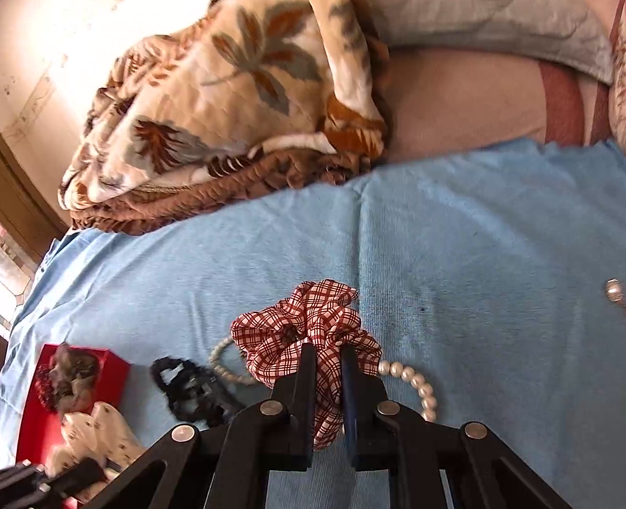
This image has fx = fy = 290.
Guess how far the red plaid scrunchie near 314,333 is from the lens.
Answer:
12.5 centimeters
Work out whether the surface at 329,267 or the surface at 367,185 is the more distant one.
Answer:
the surface at 367,185
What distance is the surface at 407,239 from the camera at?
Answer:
26.1 centimeters
